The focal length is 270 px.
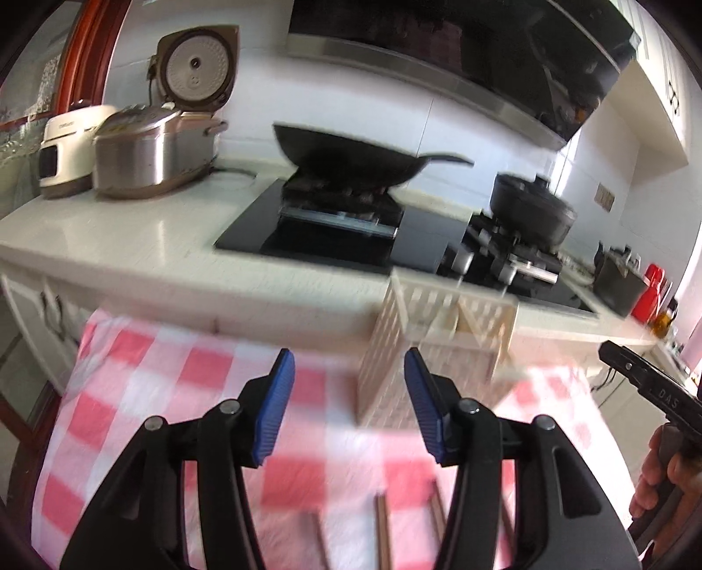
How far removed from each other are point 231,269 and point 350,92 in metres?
0.65

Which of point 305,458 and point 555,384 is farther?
point 555,384

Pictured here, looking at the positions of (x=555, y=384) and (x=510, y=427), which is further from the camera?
(x=555, y=384)

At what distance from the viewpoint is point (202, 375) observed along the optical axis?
0.26 m

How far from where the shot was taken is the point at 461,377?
0.20 metres

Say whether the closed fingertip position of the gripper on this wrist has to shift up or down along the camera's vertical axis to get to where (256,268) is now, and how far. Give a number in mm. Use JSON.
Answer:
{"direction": "up", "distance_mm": 57}

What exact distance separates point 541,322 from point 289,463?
39.8 centimetres

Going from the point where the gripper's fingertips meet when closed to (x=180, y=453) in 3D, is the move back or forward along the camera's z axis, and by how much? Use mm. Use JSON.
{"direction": "back", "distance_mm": 71}

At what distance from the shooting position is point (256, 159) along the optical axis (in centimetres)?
71.0

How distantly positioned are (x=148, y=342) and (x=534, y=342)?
53.1cm

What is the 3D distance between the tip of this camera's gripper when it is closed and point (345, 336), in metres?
0.16

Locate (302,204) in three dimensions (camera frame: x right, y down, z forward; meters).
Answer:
(-0.079, -0.142, 0.434)

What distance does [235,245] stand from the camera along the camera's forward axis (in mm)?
311

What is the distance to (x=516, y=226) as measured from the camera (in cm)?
51.2

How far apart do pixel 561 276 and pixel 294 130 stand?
792 mm

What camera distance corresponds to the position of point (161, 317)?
29.0cm

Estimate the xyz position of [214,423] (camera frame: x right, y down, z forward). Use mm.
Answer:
(-39, 39, 64)

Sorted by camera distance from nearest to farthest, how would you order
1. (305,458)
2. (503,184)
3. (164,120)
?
(305,458) < (164,120) < (503,184)

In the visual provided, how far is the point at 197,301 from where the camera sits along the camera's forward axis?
0.832 feet

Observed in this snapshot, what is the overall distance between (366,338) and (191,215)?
341mm

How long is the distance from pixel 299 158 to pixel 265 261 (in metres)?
0.20

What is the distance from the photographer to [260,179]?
651 millimetres

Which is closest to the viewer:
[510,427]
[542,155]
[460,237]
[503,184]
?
[510,427]

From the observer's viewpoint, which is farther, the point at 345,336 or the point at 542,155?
the point at 542,155

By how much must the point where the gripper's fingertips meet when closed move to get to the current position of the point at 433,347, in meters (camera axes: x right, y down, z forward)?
(0.059, 0.006, 0.051)

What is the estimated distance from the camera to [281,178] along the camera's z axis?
2.239 ft

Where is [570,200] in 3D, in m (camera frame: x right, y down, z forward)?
(0.941, -0.380, 0.820)
